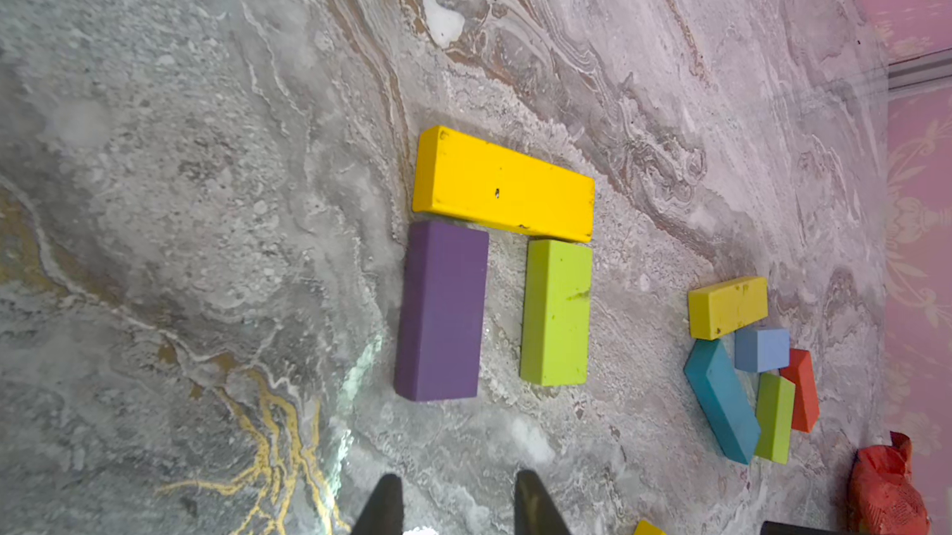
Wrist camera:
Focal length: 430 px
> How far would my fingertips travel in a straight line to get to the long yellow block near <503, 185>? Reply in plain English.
Looks like 11.0 cm.
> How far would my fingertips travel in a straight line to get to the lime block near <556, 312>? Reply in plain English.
Looks like 10.6 cm.
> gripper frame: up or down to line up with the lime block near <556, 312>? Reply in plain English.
Shift down.
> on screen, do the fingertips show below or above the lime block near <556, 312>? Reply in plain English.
In the picture, the fingertips are below the lime block near <556, 312>.
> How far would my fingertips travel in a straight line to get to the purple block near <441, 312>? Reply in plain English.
Looks like 6.7 cm.
